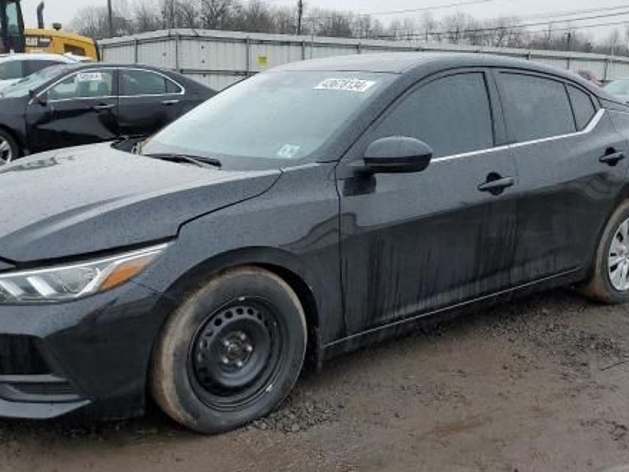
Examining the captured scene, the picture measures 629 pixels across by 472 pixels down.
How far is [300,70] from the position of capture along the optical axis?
13.6 ft

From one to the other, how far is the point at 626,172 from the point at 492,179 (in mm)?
1341

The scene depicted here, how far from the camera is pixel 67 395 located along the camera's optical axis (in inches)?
104

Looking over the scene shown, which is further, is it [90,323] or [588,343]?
[588,343]

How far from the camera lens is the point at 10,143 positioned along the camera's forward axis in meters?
9.29

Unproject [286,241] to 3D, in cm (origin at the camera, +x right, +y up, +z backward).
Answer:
(-12, -2, -305)

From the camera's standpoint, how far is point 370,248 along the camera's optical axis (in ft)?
11.0

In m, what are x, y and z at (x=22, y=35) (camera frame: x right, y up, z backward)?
(-7.58, 5.20, -18.25)

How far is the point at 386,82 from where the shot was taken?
11.9 ft

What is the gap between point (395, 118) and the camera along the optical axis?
3.55 metres

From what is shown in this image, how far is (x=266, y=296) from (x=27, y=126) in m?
7.34

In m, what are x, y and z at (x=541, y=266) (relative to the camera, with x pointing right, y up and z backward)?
(1.36, -0.19, -4.24)

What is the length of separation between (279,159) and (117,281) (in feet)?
3.37

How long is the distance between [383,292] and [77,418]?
152 cm

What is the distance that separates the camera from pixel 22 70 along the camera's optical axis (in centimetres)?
1280

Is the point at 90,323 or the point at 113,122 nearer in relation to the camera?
the point at 90,323

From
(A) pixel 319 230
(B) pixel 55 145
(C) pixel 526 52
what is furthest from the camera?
(C) pixel 526 52

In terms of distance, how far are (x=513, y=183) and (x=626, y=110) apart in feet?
5.08

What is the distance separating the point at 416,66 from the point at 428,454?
77.7 inches

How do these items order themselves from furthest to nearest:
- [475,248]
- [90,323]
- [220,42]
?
1. [220,42]
2. [475,248]
3. [90,323]

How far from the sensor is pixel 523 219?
4008 mm

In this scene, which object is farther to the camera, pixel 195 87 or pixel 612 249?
pixel 195 87

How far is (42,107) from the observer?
9.26 m
